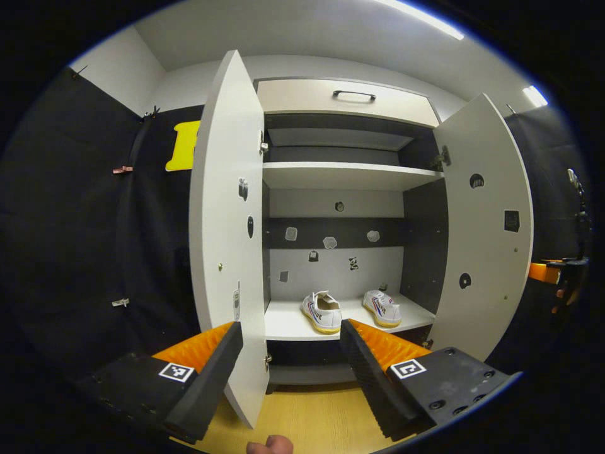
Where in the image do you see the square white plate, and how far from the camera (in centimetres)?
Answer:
square white plate not found
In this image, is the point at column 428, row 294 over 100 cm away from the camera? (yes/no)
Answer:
no
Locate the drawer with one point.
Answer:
column 347, row 101
